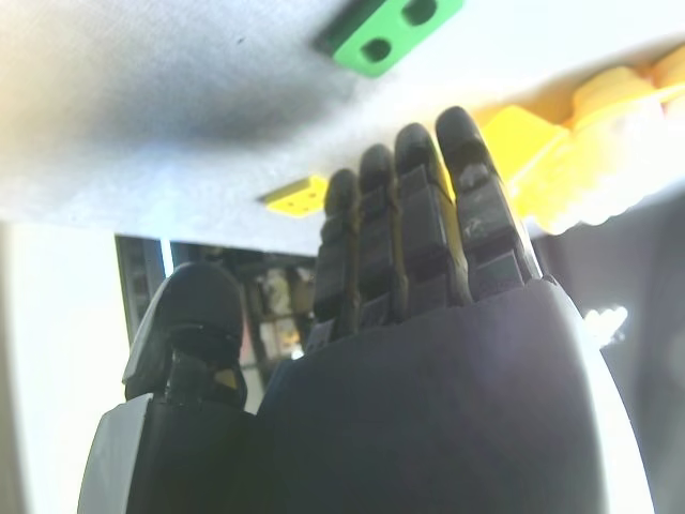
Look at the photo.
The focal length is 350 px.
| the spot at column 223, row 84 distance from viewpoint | 6 in |
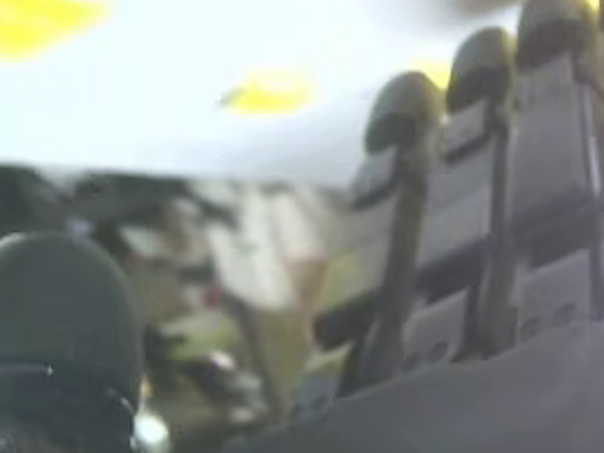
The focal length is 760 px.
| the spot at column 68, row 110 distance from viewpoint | 15 in |
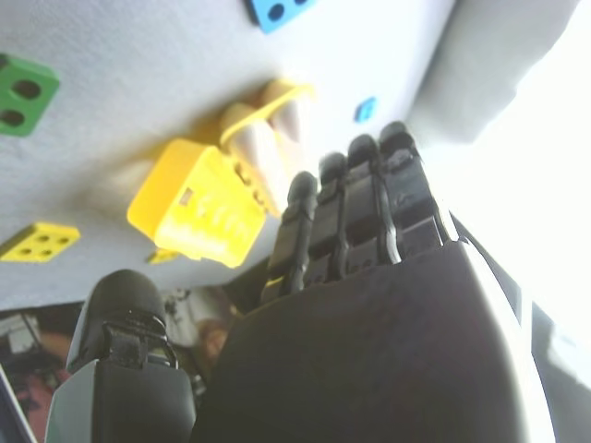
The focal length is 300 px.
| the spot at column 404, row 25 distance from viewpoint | 13 in |
